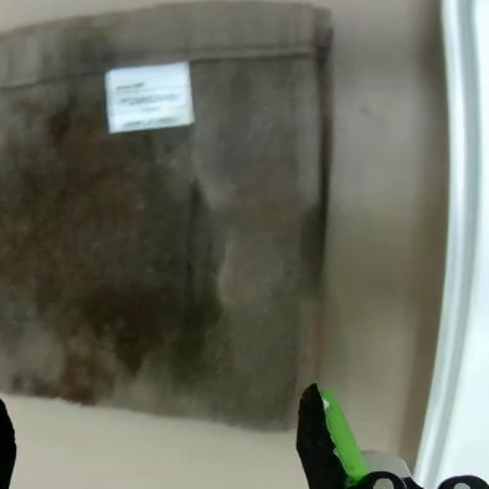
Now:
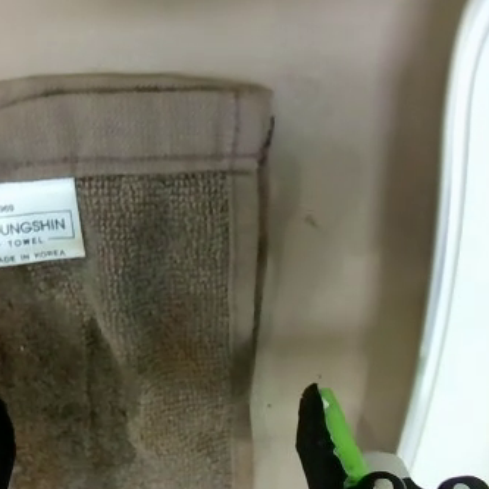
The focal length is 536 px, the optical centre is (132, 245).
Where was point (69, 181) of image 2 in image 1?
[185, 64]
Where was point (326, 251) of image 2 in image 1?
[380, 137]
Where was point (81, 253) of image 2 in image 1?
[190, 120]
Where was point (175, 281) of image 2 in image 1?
[258, 145]
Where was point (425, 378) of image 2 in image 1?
[459, 229]
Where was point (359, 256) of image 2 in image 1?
[408, 143]
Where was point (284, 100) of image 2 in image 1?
[339, 19]
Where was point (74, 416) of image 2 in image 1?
[174, 269]
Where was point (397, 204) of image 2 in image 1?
[436, 101]
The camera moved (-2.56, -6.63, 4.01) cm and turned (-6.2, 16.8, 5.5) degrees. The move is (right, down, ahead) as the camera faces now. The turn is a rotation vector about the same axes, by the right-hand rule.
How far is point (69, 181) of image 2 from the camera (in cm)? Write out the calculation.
In image 1: (185, 64)
Lens distortion: too large to triangulate
Estimated depth ≈ 13.2 cm
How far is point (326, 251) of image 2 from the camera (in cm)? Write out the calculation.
In image 1: (380, 137)
Lens distortion: too large to triangulate
Estimated depth ≈ 14.9 cm
